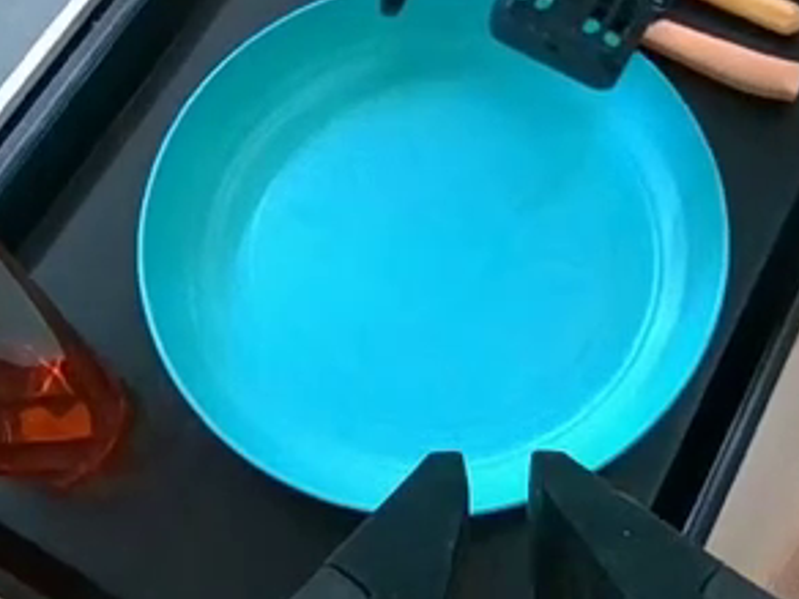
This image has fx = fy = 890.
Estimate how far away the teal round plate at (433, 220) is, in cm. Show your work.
Actual size ≈ 25.3 cm
Edges: (169, 131), (689, 377)
Size in pixels = √((689 − 169)² + (377 − 131)²) = 575 px
Depth = focal length × actual size / size in pixels = 890 × 25.3 / 575 = 39.2 cm
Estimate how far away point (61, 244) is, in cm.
42.2
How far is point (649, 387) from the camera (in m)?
0.368
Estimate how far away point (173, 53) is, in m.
0.455
